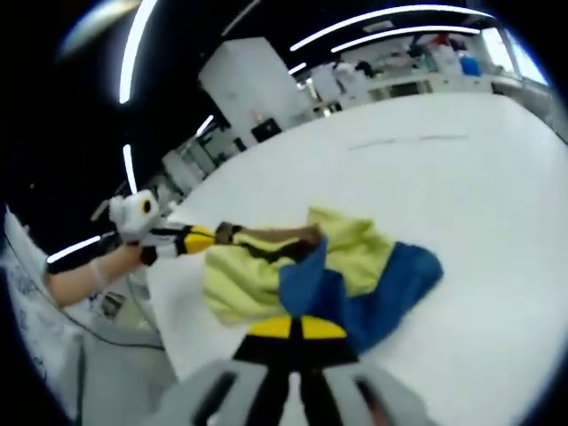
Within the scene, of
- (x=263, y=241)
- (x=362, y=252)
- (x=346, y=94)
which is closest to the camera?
(x=362, y=252)

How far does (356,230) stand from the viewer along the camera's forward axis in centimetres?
18.5

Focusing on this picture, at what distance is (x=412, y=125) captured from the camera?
0.332 metres

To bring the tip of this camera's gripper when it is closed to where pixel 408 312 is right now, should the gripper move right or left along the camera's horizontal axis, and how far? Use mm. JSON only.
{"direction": "right", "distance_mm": 84}

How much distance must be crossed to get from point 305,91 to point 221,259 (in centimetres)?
261.8

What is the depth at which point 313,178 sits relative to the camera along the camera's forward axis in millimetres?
372

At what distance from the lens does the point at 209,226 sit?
50.9cm

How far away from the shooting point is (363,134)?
0.421 meters

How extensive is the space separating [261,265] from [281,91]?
3.024m

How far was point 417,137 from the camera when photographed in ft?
0.942

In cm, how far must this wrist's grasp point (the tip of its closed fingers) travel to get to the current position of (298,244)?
7.6

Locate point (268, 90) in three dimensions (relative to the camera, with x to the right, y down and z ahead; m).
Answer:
(-0.346, -2.043, 2.171)

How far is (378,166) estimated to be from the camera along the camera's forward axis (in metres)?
0.286

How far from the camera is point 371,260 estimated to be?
0.166 metres

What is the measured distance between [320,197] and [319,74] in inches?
91.92

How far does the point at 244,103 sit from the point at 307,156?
8.688ft

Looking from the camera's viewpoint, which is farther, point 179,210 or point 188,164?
point 188,164

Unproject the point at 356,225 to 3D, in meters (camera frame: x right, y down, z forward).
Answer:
(0.066, -0.003, 0.184)

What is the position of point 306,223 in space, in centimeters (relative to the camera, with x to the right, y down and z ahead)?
(2.1, -0.8, 27.1)

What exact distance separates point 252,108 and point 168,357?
2997 millimetres

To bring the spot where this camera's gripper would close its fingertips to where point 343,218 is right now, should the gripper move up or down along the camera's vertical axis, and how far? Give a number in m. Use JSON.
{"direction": "up", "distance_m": 0.066}

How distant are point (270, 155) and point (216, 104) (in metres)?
2.998

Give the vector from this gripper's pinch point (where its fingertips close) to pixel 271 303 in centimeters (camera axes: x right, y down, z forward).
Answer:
(-3.3, 2.4, 5.9)

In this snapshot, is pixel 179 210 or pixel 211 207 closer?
pixel 211 207

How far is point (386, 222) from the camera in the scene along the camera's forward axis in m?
0.198

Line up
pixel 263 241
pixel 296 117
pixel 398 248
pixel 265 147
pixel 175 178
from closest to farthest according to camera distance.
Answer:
pixel 398 248, pixel 263 241, pixel 265 147, pixel 296 117, pixel 175 178

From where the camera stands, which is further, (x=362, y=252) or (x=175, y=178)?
(x=175, y=178)
